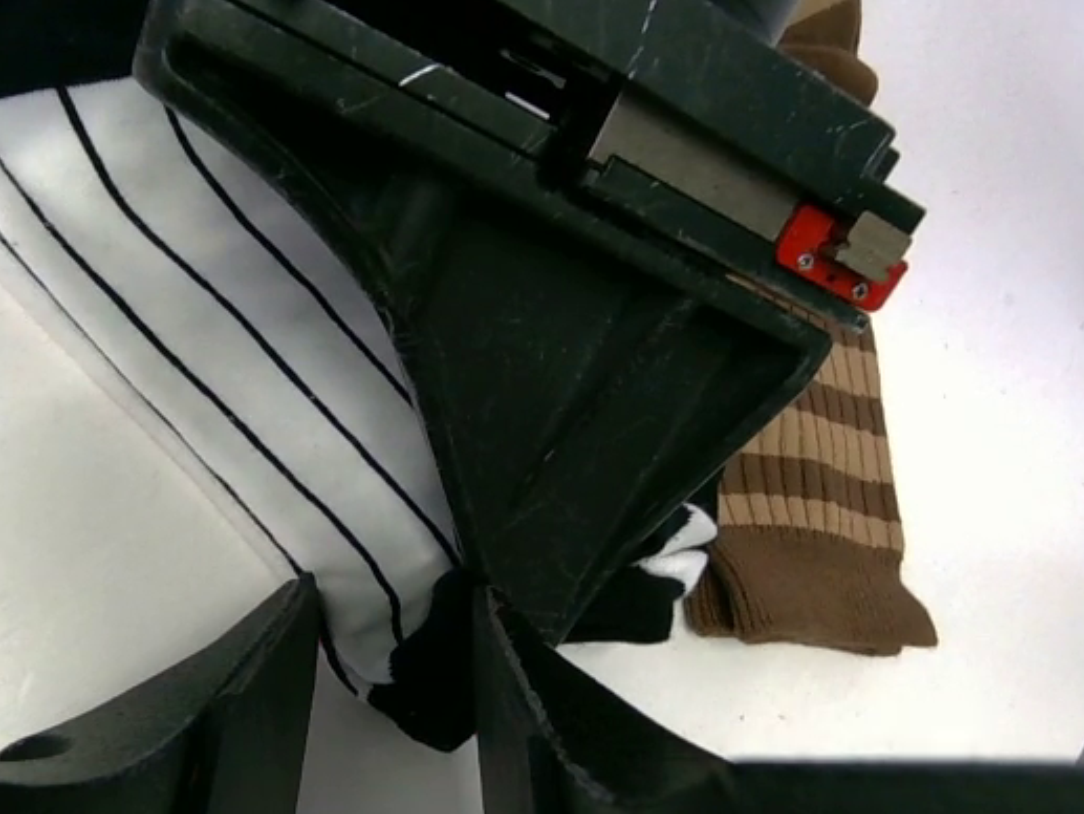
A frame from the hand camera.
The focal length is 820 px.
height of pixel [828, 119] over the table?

100 mm

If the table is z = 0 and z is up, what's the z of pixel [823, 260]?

90 mm

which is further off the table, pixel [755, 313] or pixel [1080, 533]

pixel [755, 313]

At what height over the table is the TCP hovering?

18 mm

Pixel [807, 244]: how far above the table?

90 mm

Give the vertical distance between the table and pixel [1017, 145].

0 mm

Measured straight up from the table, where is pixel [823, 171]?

97 mm

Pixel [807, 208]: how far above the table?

93 mm

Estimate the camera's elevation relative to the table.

157 mm

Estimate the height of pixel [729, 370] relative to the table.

70 mm

